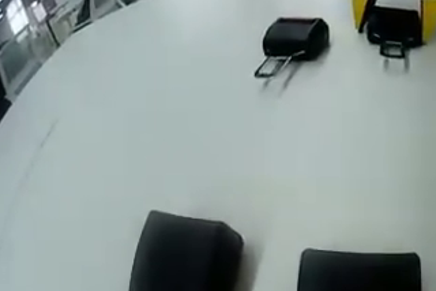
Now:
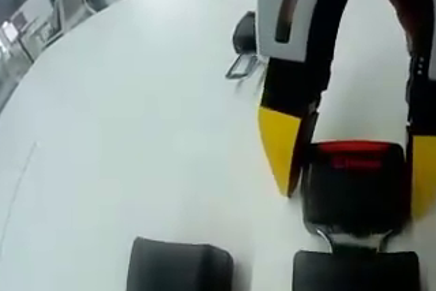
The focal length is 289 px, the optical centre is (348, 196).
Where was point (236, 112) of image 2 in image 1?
[260, 108]
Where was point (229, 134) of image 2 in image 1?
[251, 128]
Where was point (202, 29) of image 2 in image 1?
[231, 31]
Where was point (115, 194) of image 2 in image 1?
[133, 174]
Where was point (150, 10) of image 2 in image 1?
[180, 9]
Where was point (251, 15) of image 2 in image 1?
[282, 21]
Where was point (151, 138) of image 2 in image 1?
[175, 126]
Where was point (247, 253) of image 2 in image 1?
[258, 238]
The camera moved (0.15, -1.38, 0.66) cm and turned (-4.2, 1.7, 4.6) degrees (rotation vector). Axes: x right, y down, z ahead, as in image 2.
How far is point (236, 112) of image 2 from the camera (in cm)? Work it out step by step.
Same point in image 1: (260, 108)
Lens distortion: too large to triangulate
Estimated depth ~ 18.1 cm
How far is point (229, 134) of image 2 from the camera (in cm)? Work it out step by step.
Same point in image 1: (251, 128)
Lens distortion: too large to triangulate
Estimated depth ~ 17.3 cm
